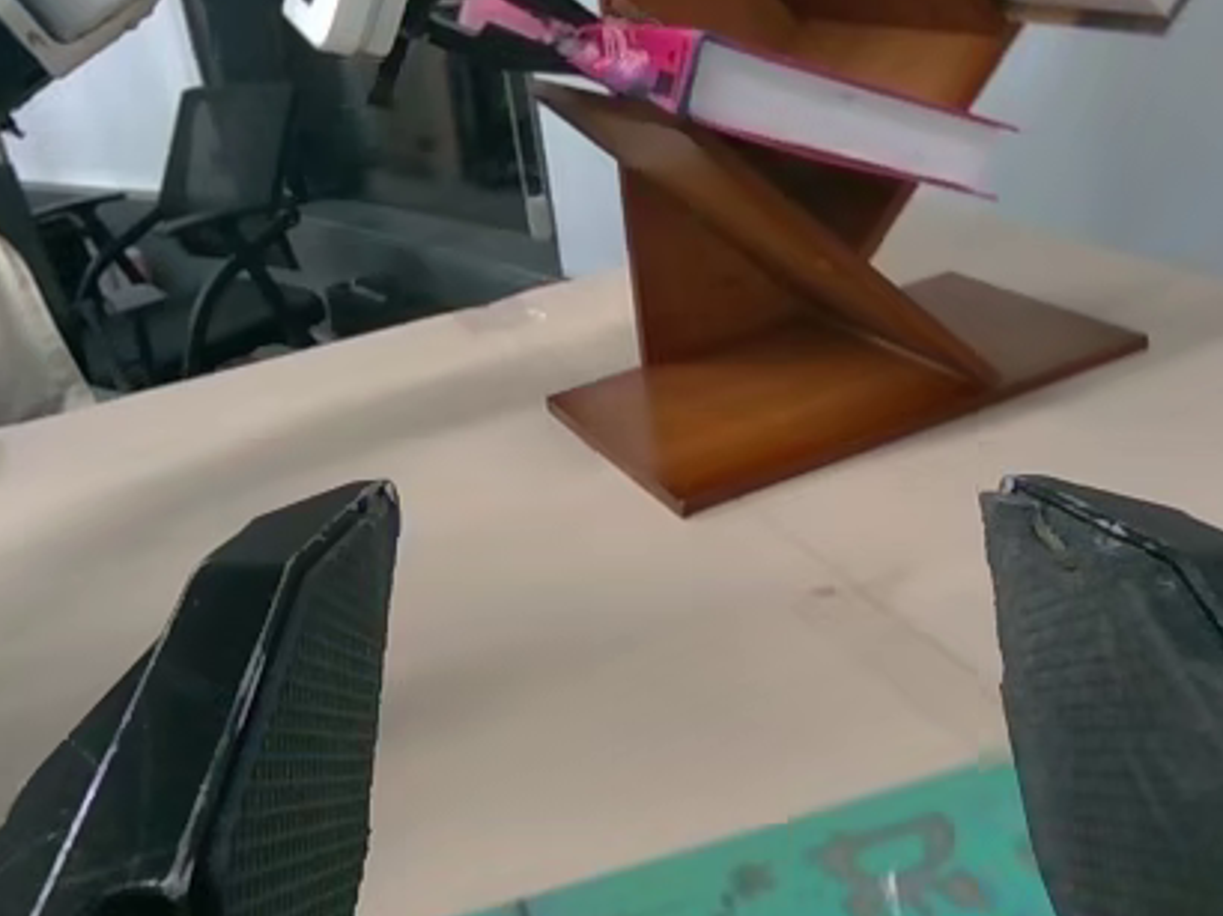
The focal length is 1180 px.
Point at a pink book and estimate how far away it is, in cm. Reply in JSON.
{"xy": [780, 102], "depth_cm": 43.5}
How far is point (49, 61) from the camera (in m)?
0.46
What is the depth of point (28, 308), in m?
1.50
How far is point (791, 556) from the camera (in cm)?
47.0
